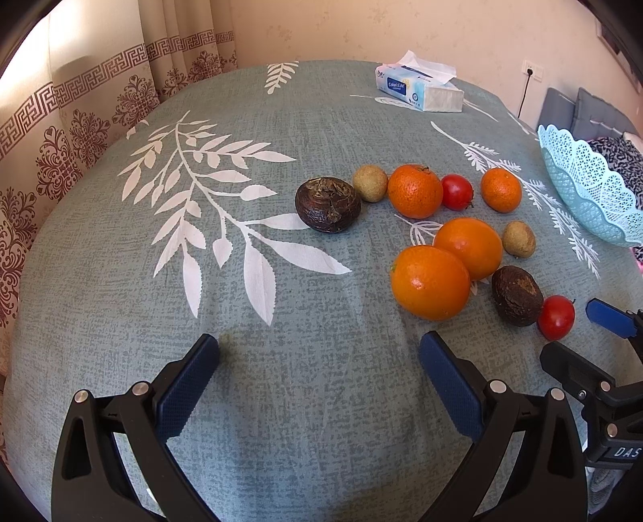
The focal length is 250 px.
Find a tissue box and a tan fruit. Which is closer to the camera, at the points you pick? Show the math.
Tissue box: at (402, 82), depth ≈ 27.6 cm
Tan fruit: at (369, 180), depth ≈ 15.6 cm
Depths: 15.6 < 27.6
Closer: tan fruit
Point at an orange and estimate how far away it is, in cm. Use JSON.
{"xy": [429, 280], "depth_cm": 9.8}
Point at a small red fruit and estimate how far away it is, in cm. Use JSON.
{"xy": [458, 191], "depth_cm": 15.2}
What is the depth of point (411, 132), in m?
0.235
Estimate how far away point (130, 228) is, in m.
0.163
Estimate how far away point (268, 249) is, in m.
0.145
